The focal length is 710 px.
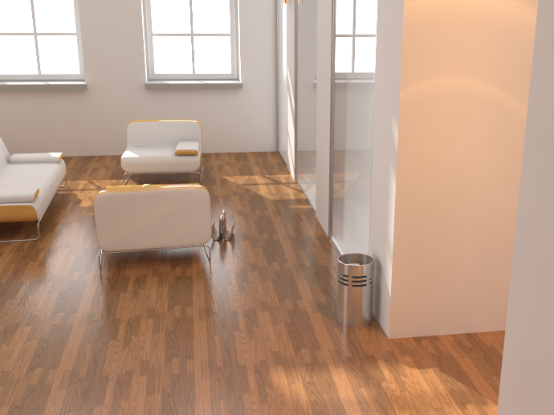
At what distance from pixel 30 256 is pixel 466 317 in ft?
12.2

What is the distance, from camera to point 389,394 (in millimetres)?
3958

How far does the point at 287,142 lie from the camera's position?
9.38 meters

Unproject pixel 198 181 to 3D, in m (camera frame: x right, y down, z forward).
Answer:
(-0.95, -0.31, 8.77)

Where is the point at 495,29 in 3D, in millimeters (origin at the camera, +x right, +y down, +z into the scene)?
(1286, -1048, 4145)

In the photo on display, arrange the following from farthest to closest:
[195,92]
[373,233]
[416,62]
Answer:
[195,92] > [373,233] > [416,62]

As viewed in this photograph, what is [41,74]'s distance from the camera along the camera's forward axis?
10194 mm

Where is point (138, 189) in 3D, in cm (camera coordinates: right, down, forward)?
(-110, -15, 579)

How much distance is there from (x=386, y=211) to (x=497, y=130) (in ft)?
2.81

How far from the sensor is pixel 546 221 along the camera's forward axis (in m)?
2.45

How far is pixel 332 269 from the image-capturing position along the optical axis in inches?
231

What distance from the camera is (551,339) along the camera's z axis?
243cm

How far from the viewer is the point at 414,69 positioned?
416cm

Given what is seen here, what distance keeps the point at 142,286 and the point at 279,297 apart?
3.57 feet

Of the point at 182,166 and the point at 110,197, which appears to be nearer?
the point at 110,197

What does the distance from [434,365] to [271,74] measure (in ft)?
22.0

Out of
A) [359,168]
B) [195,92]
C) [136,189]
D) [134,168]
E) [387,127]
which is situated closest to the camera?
[387,127]

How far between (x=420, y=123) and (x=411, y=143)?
130 mm

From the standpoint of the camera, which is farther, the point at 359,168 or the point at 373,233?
the point at 359,168

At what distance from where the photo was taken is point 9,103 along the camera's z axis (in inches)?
391

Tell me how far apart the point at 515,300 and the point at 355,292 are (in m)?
2.06

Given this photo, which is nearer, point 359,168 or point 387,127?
point 387,127

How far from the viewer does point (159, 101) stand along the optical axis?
33.3 ft
